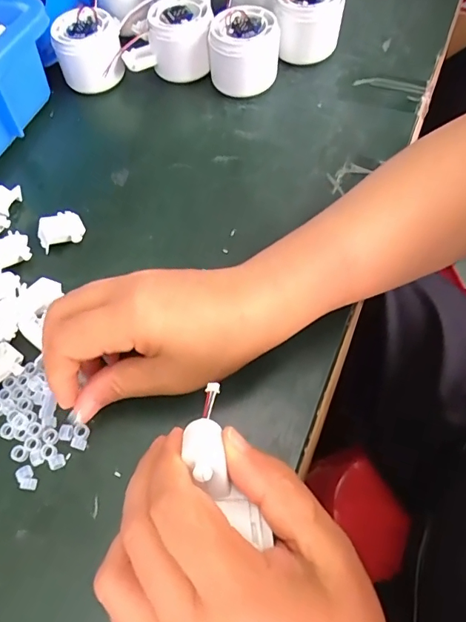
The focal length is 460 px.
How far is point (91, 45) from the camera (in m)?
0.39
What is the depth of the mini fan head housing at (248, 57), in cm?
39.1
